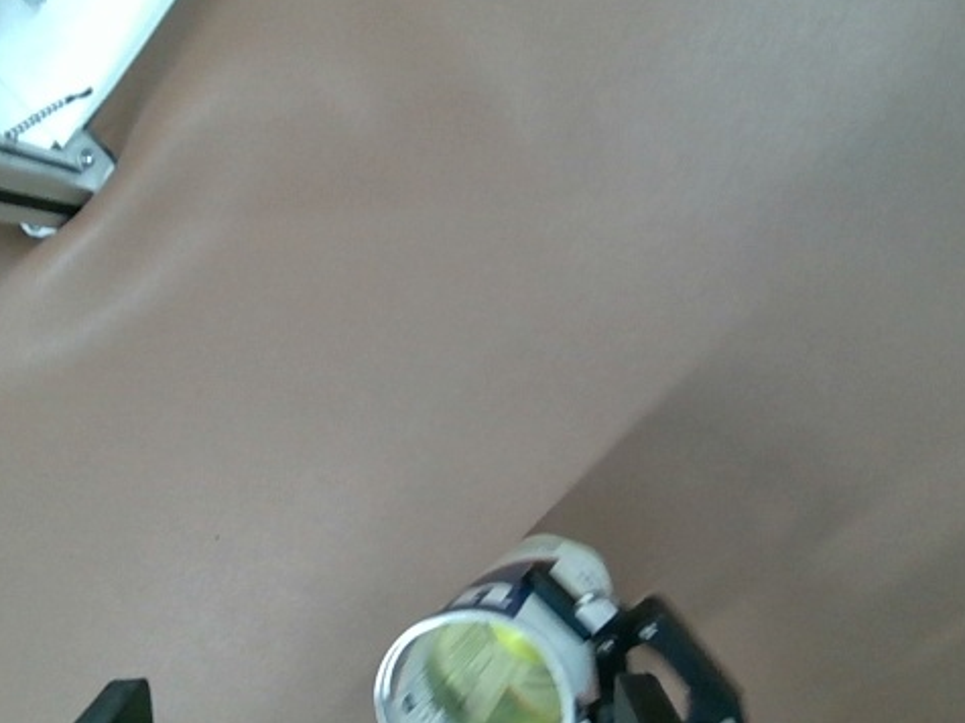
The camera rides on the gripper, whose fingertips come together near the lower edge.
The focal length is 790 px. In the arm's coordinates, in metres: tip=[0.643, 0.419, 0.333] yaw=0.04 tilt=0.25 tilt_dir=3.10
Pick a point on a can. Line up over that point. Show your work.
Can: at (484, 689)
Where the gripper would land: (546, 446)
Gap right in the image: about -0.008 m
Gap up in the image: about -0.077 m
Image right, in the arm's axes = (cos(yaw), sin(yaw)) = (cos(0.04), sin(0.04)) = (0.999, 0.040)
Image up, in the arm's axes = (-sin(yaw), cos(yaw)) = (-0.040, 0.999)
Move = gap right * image right + gap up * image up = -0.008 * (0.999, 0.040) + (-0.077) * (-0.040, 0.999) = (-0.005, -0.077) m
Target = tip + move = (0.643, 0.419) + (-0.005, -0.077) = (0.638, 0.342) m
Length of the move = sqrt((-0.005)^2 + (-0.077)^2) = 0.077 m
Lined up to begin with (within 0.02 m)? 0.077 >= 0.02, so no
